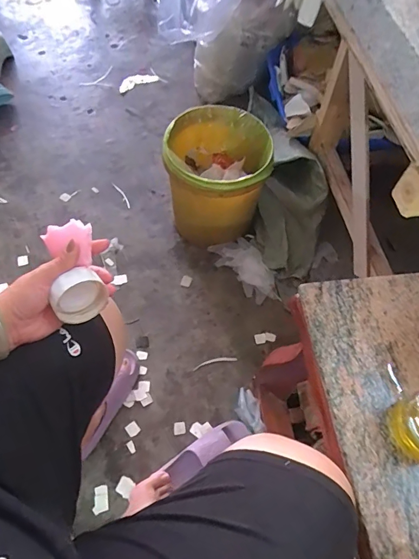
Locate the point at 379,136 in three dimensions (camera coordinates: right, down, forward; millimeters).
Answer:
(485, -408, 1172)

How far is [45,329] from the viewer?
47.9 cm

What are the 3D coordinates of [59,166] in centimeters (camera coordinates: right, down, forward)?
(-48.5, -36.5, 132.6)

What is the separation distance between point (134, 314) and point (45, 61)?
1.22 metres

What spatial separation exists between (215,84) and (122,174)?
0.50m

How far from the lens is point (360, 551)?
17.52 inches

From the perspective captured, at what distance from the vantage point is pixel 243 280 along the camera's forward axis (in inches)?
44.92

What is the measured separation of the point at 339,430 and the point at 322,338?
0.12 metres

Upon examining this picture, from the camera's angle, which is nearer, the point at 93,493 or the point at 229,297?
the point at 93,493

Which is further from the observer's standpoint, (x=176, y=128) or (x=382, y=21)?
(x=176, y=128)

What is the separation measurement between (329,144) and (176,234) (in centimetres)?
50.0

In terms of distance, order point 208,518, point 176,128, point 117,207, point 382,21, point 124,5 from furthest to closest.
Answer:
1. point 124,5
2. point 117,207
3. point 176,128
4. point 382,21
5. point 208,518

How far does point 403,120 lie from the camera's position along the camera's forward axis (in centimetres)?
43.7

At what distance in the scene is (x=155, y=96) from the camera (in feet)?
5.05

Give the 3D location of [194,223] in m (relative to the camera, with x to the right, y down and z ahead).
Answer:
(-0.040, -0.147, 1.072)

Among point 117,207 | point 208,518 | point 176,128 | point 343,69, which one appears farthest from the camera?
point 117,207

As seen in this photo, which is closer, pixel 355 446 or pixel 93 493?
pixel 355 446

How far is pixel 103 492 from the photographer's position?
86.2 cm

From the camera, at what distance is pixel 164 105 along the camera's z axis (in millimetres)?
1519

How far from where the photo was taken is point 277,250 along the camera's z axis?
1.13 metres

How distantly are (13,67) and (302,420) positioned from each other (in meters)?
1.67

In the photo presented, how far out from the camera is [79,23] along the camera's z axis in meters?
1.90

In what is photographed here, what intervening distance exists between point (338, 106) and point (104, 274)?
829mm
